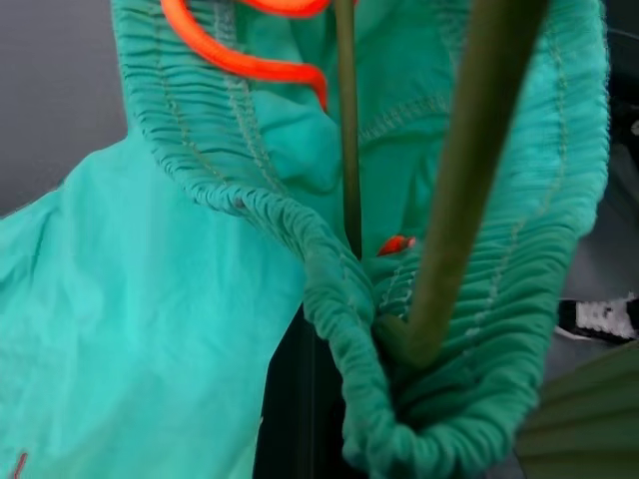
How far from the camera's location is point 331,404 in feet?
0.198

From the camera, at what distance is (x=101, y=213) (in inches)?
7.67

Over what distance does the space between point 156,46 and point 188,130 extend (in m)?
0.022

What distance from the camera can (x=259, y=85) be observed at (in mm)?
107

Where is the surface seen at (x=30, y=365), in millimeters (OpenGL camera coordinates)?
(-137, -61, -187)

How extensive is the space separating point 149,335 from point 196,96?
11.7 centimetres

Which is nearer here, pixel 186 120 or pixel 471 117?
pixel 471 117

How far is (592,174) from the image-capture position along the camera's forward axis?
0.312 ft

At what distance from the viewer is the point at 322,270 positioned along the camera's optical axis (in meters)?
0.066

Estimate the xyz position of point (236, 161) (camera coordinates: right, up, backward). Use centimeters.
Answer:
(-2.0, 2.0, -10.1)

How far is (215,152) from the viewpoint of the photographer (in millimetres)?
100

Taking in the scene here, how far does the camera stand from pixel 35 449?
173 mm

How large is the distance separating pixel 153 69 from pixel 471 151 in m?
0.079

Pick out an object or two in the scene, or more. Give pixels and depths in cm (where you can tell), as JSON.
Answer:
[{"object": "thin dark wire hanger", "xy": [346, 130]}, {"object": "orange drawstring", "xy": [240, 59], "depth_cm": 10.2}]

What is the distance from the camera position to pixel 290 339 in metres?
0.066

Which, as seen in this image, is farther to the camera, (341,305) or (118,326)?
(118,326)

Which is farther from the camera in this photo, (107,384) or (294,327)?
(107,384)
